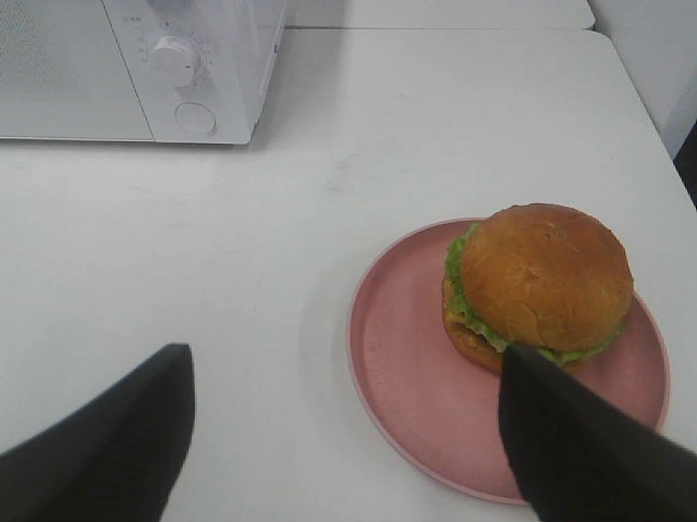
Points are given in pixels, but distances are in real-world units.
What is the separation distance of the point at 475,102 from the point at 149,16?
333mm

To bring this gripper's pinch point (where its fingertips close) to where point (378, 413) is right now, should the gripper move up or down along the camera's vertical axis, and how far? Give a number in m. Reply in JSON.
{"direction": "down", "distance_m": 0.083}

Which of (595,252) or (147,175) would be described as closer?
(595,252)

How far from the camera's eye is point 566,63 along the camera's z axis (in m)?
0.634

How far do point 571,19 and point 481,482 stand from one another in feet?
1.949

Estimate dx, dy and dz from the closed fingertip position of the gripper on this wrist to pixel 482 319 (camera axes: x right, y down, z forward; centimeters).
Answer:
(8.4, 1.8, 22.0)

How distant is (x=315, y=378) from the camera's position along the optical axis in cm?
37.7

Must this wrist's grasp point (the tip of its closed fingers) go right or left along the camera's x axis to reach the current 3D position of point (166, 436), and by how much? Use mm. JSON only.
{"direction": "left", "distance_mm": 34}

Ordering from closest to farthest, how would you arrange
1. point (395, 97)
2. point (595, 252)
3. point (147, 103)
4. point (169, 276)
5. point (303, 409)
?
point (595, 252) → point (303, 409) → point (169, 276) → point (147, 103) → point (395, 97)

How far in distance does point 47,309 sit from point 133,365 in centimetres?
9.2

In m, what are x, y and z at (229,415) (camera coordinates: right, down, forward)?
(-0.079, 0.117, 0.363)

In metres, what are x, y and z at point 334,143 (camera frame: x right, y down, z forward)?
(-0.014, -0.098, 0.546)

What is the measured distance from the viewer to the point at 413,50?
2.151 ft

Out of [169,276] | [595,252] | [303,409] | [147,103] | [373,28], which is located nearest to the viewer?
[595,252]

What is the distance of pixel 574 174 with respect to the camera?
0.508m

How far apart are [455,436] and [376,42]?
48.8 centimetres

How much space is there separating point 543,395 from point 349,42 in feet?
2.071

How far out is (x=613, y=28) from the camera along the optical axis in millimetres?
663

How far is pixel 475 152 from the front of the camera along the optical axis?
1.744 ft

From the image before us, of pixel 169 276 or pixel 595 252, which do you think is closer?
pixel 595 252

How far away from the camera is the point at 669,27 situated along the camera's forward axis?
21.53 inches

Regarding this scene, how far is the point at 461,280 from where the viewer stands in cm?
35.6

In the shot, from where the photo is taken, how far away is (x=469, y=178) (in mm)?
507

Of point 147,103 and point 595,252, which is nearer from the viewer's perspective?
point 595,252

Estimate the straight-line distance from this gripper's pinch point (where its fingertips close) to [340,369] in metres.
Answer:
0.267

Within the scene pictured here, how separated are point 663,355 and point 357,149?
0.313 metres

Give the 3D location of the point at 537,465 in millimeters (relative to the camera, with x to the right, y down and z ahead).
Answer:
(35, 42, 103)
